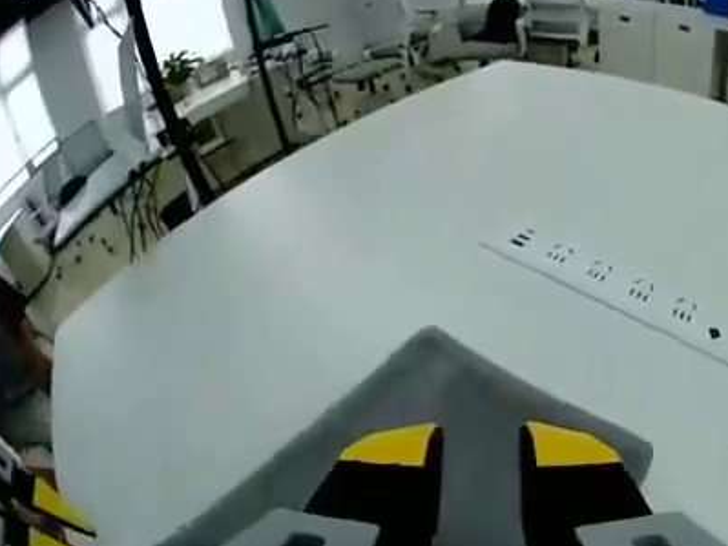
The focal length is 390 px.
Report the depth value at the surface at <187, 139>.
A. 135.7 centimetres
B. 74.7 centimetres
B.

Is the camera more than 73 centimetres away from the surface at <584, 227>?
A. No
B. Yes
A.

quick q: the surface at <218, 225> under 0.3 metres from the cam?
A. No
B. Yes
A.

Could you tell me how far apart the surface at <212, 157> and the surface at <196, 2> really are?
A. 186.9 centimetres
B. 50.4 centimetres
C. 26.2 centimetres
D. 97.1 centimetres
A.

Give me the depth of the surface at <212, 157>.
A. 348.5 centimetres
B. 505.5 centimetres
A.

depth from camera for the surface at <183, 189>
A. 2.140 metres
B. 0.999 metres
A.

